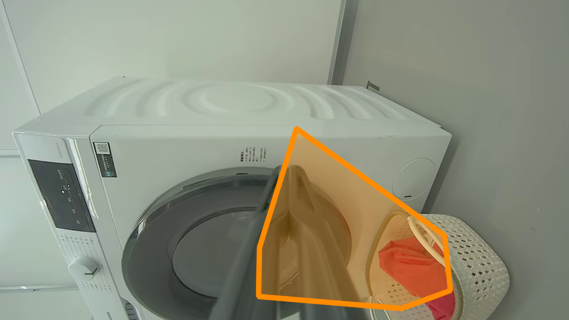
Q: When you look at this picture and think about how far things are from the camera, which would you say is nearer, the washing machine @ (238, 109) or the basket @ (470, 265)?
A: The basket
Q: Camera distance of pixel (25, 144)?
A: 0.362 m
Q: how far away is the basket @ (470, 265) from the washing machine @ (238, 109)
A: 0.494 m
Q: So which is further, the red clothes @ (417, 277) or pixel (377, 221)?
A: Pixel (377, 221)
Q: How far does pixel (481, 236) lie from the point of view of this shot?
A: 0.451 m
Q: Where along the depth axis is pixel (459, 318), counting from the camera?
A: 0.359 m
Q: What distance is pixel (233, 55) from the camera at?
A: 0.908 m
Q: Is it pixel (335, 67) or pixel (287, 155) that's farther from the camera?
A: Pixel (335, 67)
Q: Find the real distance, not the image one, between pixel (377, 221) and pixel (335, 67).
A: 0.681 m
